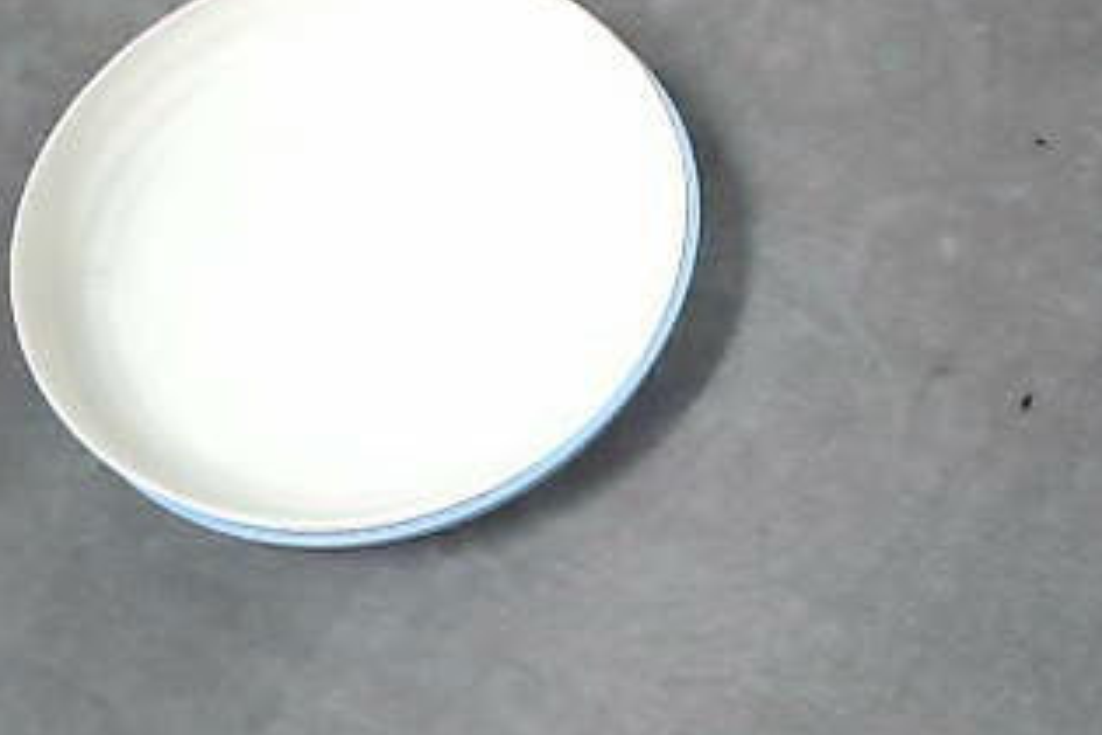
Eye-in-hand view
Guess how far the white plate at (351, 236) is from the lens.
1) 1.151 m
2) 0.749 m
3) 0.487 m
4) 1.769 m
3) 0.487 m
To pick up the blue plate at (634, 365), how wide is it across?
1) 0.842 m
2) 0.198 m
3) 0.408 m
2) 0.198 m
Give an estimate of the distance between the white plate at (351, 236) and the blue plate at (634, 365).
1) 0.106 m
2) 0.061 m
1) 0.106 m
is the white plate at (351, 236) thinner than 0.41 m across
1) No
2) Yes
2) Yes
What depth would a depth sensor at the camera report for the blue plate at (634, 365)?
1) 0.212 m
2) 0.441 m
2) 0.441 m
